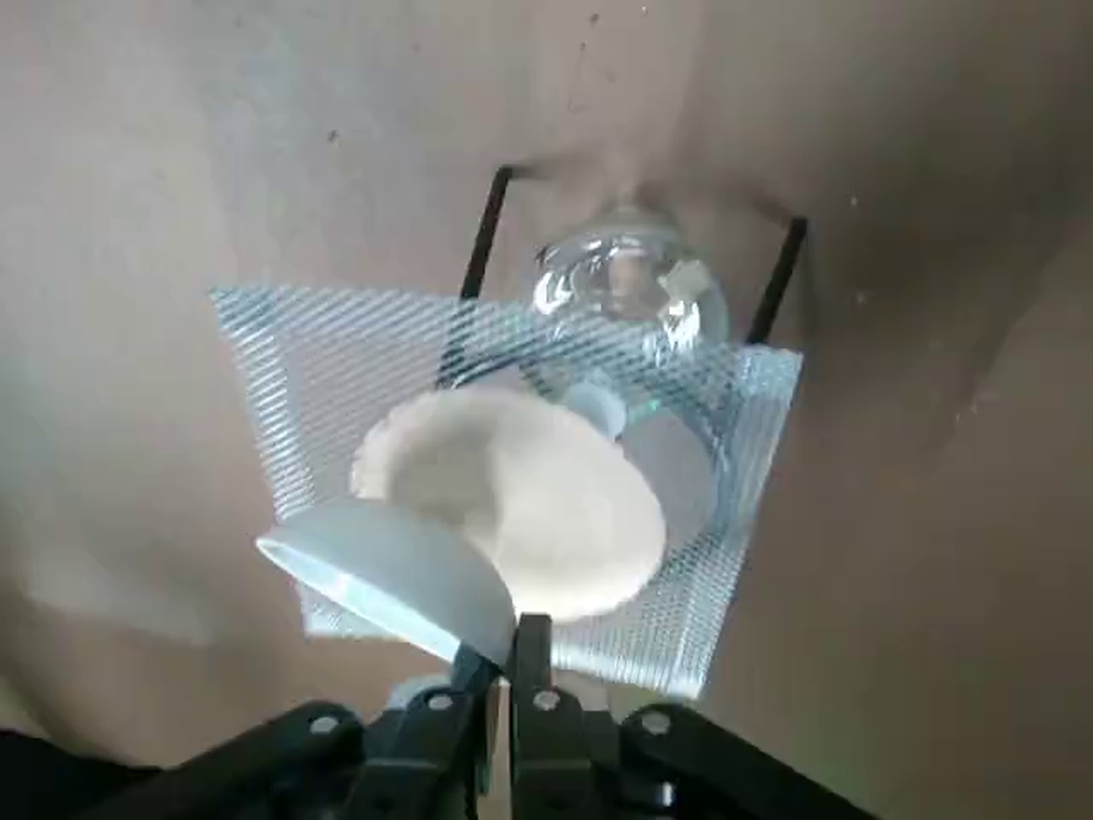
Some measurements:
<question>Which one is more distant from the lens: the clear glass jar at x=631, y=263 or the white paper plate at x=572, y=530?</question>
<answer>clear glass jar</answer>
